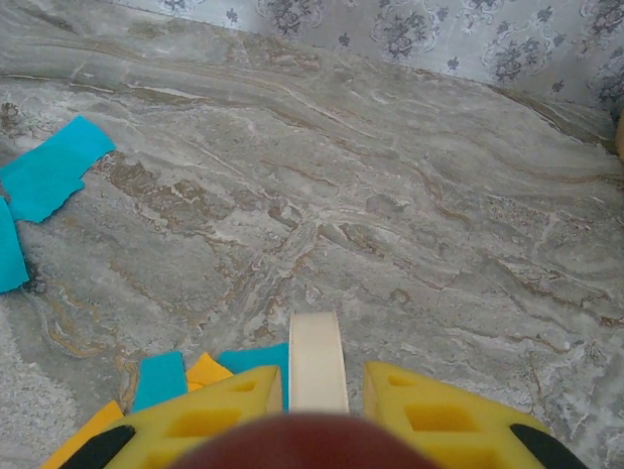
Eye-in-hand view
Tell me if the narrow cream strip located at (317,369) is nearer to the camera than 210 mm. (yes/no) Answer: yes
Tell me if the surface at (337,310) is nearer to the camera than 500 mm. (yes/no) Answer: yes
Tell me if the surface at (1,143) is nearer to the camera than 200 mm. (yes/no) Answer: no
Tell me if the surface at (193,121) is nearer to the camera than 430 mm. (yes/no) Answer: yes
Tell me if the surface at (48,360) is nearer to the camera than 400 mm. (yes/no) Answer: yes
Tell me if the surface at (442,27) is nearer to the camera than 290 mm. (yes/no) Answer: no
